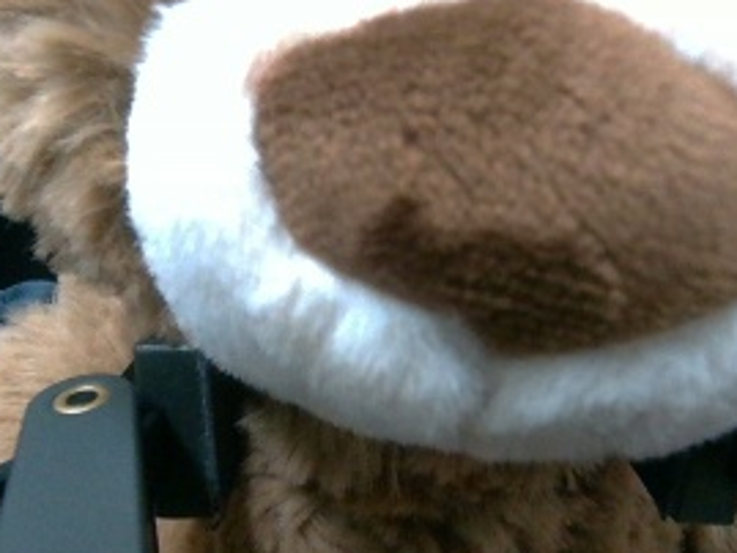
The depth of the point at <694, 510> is 3.1 in.
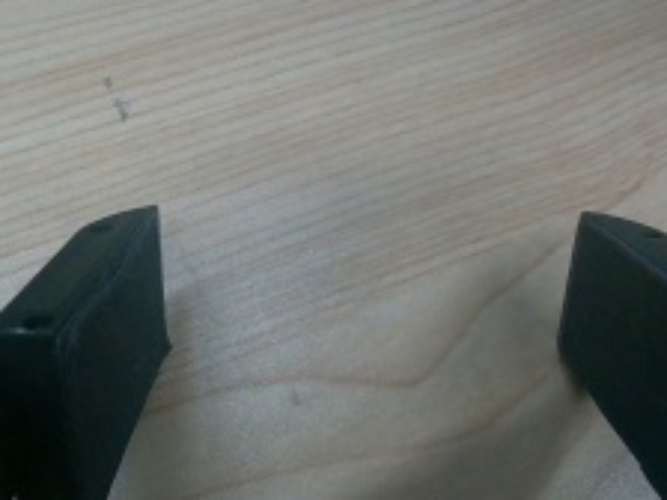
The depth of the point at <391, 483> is 3.9 in.
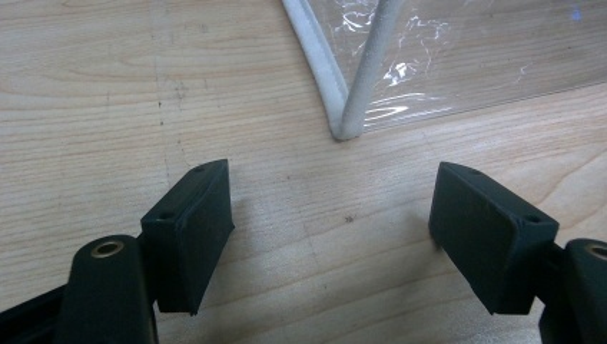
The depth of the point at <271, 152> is 4.7 in.
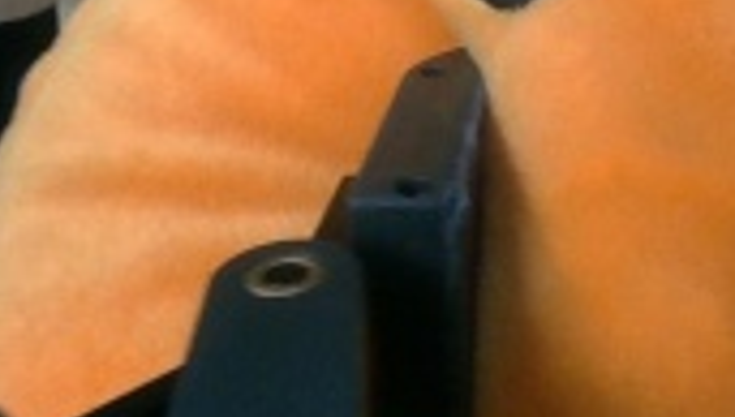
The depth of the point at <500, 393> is 3.3 in.
